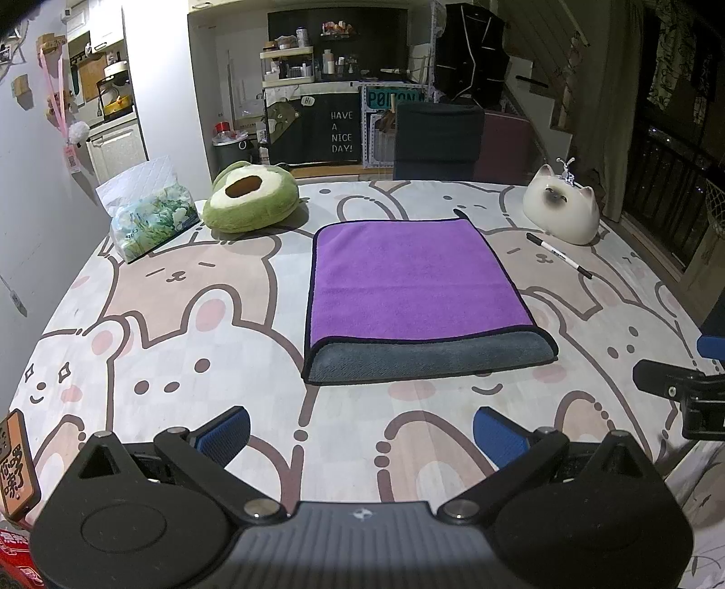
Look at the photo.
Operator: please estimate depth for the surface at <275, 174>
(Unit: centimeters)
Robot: Approximately 53.5cm.
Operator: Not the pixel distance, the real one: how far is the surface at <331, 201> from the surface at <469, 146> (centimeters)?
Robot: Looks like 93.6cm.
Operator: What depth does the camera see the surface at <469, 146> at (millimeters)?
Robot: Looks like 1229mm.
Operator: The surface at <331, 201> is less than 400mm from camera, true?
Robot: No.
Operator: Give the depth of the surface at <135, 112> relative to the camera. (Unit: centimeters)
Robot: It's roughly 147.9cm from the lens.
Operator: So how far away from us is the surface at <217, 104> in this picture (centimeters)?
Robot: Roughly 185.7cm from the viewpoint.
